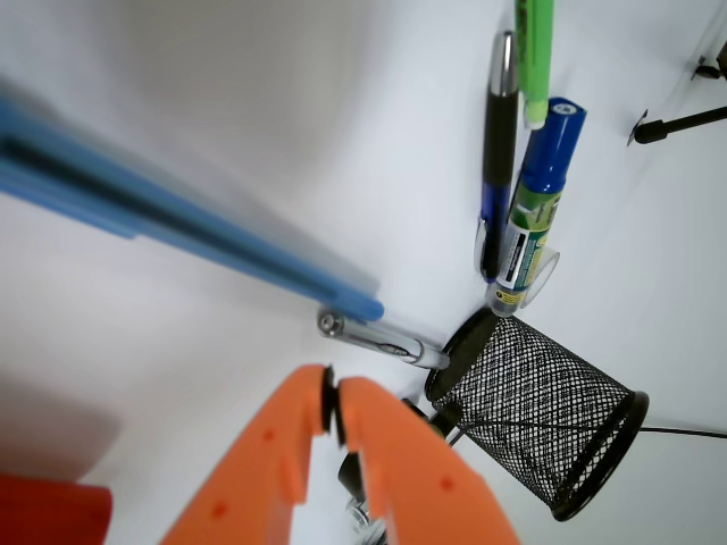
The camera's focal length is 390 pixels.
Where in the image do you see a silver-and-black pen, and how far from the camera (in centimeters)? 375,337, 14 centimeters
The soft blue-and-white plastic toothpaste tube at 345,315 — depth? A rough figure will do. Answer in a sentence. There isn't a soft blue-and-white plastic toothpaste tube in this view.
